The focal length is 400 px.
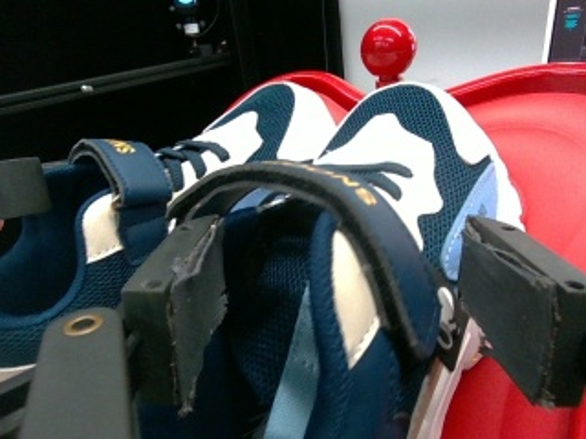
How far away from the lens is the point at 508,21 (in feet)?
4.045

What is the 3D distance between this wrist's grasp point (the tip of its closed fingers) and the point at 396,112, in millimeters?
82

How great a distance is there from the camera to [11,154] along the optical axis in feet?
3.110

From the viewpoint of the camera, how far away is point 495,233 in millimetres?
84

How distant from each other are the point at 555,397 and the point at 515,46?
1.490 meters

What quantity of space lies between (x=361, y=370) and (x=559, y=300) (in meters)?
0.042

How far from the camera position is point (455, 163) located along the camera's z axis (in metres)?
0.144

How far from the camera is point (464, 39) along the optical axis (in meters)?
1.326

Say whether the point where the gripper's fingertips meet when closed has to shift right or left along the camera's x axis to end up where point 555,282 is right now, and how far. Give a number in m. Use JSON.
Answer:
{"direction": "right", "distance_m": 0.032}

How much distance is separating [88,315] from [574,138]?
7.97 inches

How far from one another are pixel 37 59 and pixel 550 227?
1.147 m

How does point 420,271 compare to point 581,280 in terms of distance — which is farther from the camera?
point 420,271

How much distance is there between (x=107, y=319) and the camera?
0.066 m

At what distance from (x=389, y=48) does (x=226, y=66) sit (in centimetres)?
119.0

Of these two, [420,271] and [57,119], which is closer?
[420,271]

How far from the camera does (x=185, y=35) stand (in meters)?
1.229

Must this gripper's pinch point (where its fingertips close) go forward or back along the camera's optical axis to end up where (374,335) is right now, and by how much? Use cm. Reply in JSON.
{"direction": "back", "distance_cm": 2.3}

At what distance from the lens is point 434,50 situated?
1393mm

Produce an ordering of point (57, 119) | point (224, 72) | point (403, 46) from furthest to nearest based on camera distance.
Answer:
point (224, 72) → point (57, 119) → point (403, 46)

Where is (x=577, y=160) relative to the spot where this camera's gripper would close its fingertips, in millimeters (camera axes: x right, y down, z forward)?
(112, -32, 57)

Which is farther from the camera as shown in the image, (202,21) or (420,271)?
(202,21)

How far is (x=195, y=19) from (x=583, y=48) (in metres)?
1.176

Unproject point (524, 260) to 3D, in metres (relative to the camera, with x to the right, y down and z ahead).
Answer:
(0.044, 0.008, 0.074)

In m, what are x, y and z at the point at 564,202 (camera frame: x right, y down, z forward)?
(0.114, -0.007, 0.162)

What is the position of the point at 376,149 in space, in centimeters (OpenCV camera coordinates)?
(3.4, -2.8, 15.9)

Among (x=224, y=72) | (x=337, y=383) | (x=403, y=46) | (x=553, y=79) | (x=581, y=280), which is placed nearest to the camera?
(x=581, y=280)

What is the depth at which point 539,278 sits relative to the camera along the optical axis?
6.8 centimetres
